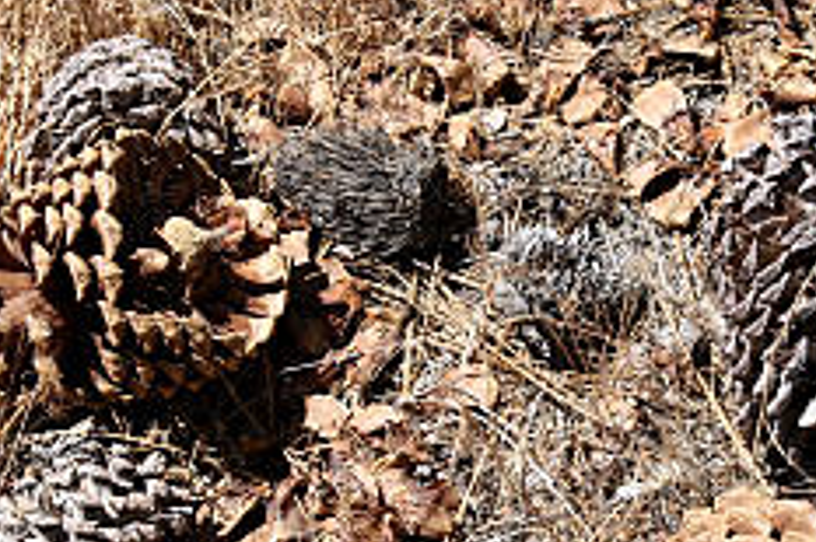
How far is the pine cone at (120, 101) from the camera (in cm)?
295.9
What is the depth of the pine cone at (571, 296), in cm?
282.0
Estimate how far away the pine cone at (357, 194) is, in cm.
295.3
